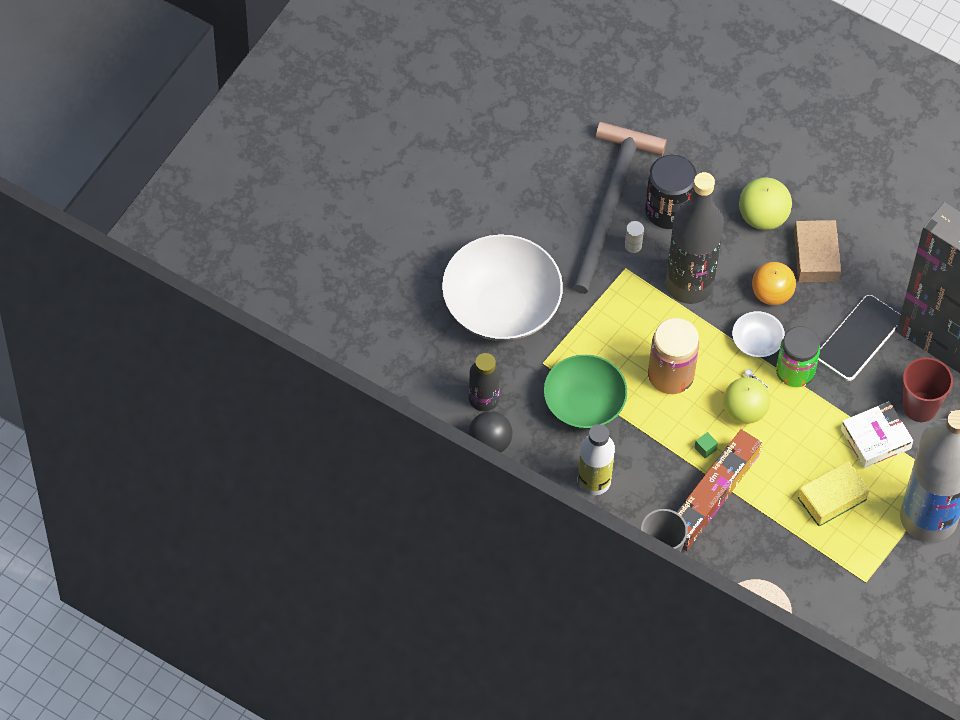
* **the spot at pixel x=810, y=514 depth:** 16.9 feet
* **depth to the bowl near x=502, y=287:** 17.5 feet
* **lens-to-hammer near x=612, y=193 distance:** 17.7 feet
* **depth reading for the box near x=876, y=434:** 17.0 feet
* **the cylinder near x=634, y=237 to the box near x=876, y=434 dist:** 1.6 feet
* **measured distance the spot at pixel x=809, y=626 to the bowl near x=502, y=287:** 3.4 feet
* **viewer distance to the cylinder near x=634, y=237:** 17.5 feet
